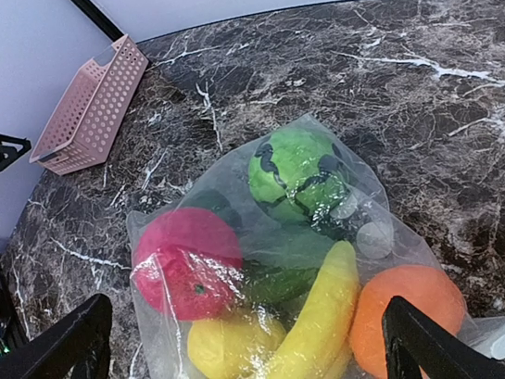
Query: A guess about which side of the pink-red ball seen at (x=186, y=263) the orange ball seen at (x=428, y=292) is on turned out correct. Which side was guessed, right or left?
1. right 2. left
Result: 1. right
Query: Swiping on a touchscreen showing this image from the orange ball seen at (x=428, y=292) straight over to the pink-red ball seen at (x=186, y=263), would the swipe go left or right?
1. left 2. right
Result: 1. left
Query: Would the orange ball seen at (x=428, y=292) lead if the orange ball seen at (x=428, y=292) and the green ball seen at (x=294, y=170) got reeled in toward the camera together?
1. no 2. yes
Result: 2. yes
